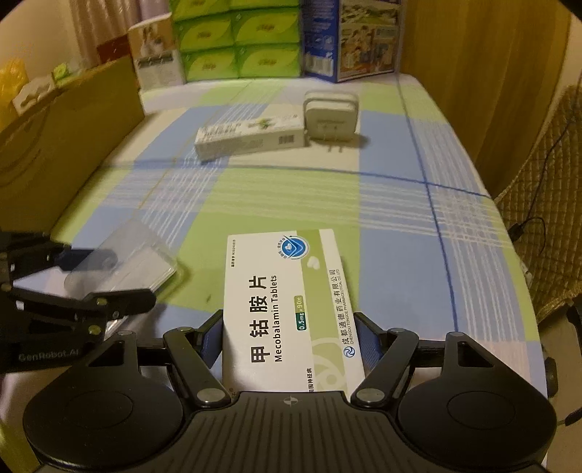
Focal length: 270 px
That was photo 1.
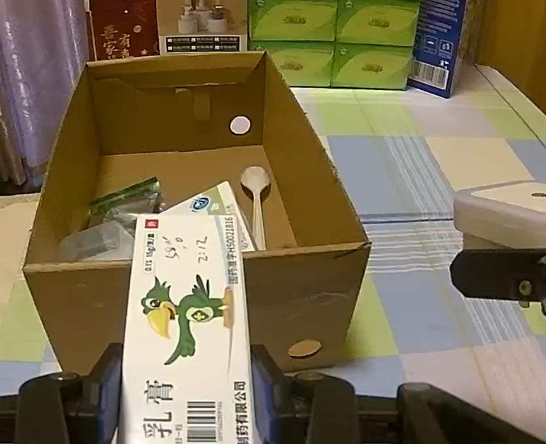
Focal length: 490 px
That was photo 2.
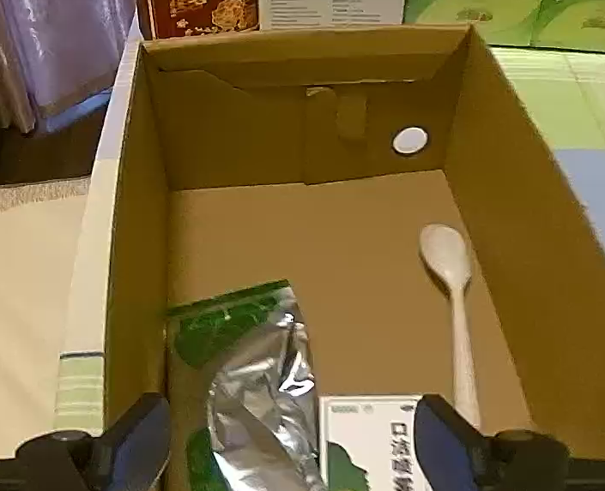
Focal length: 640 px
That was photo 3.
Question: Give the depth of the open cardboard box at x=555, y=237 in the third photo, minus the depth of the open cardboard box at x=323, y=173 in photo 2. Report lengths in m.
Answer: -0.071 m

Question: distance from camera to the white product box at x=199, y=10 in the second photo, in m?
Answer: 0.643 m

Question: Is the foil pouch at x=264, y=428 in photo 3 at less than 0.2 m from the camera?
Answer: no

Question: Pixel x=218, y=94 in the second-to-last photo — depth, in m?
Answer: 0.550 m

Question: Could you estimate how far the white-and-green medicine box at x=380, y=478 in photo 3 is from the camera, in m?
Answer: 0.290 m

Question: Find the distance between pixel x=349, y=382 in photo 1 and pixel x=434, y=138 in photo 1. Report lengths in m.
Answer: 0.358 m

